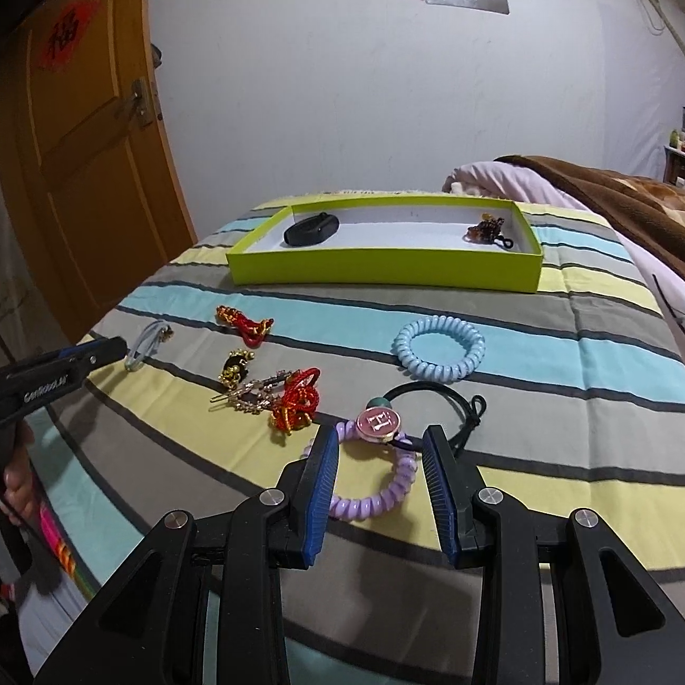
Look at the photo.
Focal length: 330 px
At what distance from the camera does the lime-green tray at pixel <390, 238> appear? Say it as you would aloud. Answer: thirteen inches
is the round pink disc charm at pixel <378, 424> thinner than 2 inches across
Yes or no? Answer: yes
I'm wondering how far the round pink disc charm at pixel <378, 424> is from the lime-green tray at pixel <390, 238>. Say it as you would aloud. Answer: nine inches
